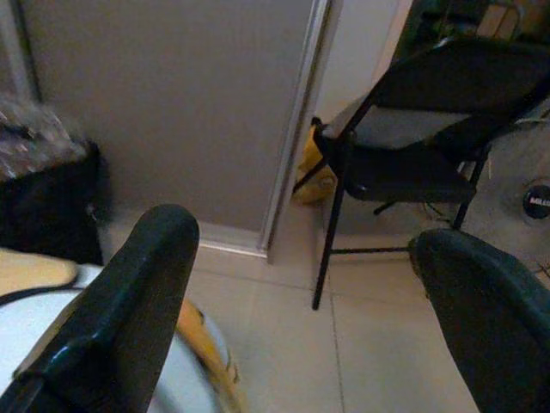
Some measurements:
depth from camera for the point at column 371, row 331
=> The z-distance from the camera to the point at column 371, row 331 is 36.4 in.
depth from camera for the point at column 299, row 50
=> The z-distance from the camera to the point at column 299, row 50 is 30.9 in.
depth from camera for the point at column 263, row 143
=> The z-distance from the camera to the point at column 263, row 143 is 35.9 in.
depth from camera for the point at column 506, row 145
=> The z-distance from the camera to the point at column 506, row 145 is 38.1 in.
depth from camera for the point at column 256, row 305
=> The z-distance from the camera to the point at column 256, row 305 is 36.7 in.
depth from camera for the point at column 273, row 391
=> The z-distance from the camera to the point at column 273, row 391 is 30.3 in.
